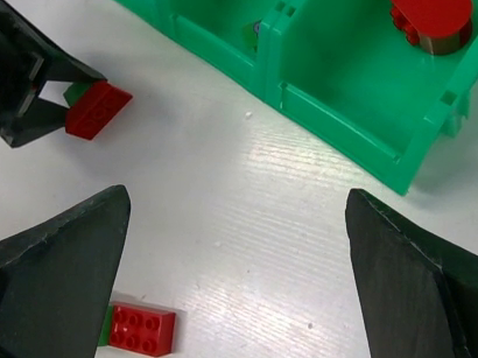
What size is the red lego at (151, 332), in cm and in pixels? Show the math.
True size ≈ 5.1 cm
Edge pixels: (112, 325), (173, 336)
Apparent size = √((173 - 112)² + (336 - 325)²) = 62 px
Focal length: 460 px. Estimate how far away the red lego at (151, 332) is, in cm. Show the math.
Depth = focal length · true size / apparent size = 460 · 5.1 / 62 = 37.8 cm
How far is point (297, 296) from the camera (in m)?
0.324
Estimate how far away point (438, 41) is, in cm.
29.3
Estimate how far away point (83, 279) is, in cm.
11.3
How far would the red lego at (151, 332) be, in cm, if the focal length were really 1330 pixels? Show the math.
Depth = focal length · true size / apparent size = 1330 · 5.1 / 62 = 109.4 cm
